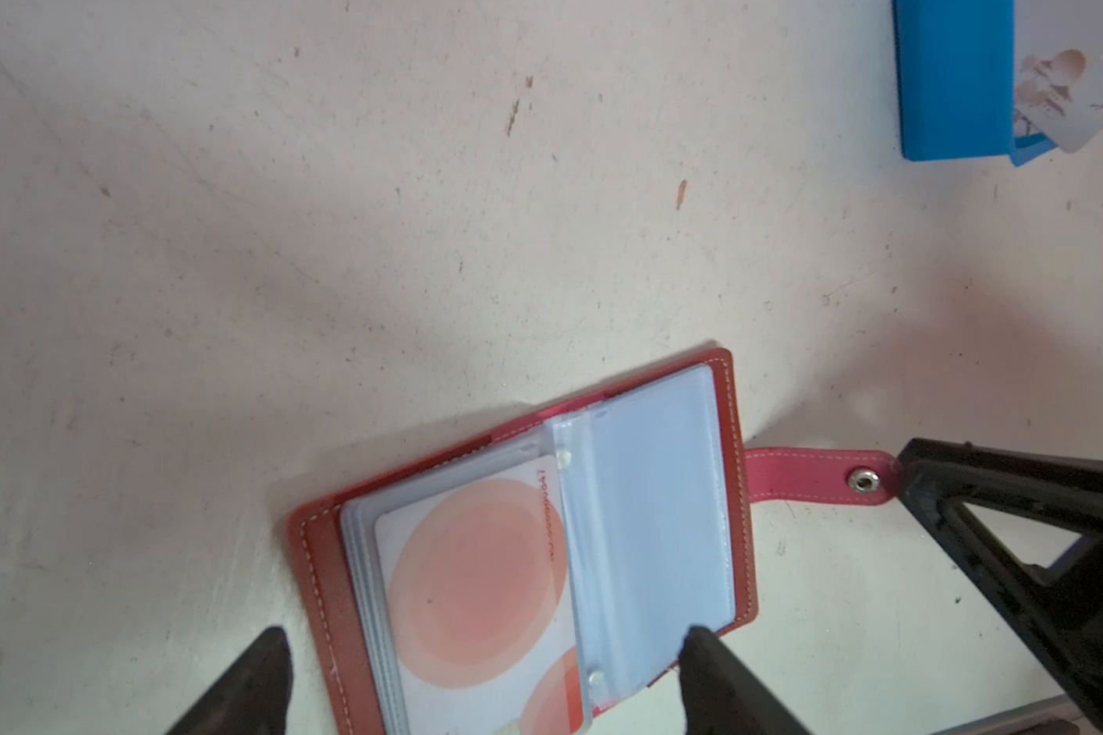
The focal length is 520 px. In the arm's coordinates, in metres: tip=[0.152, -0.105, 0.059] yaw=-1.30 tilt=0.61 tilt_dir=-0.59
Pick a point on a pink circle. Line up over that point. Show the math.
Pink circle: at (484, 564)
Where the gripper would land: (403, 569)
Error right in the picture ≈ 0.023 m
Error up in the picture ≈ -0.004 m
Picture right, in the arm's axes = (cos(yaw), sin(yaw)) = (cos(-1.30), sin(-1.30)) = (0.267, -0.964)
Picture up, in the arm's axes = (-sin(yaw), cos(yaw)) = (0.964, 0.267)
Move = error right * picture right + error up * picture up = 0.023 * (0.267, -0.964) + (-0.004) * (0.964, 0.267) = (0.002, -0.023) m
Target = tip + move = (0.152, -0.105) + (0.002, -0.023) = (0.154, -0.128) m
Length of the move = sqrt(0.002^2 + (-0.023)^2) = 0.023 m
Lined up before the move (within 0.02 m)? 0.023 >= 0.02, so no
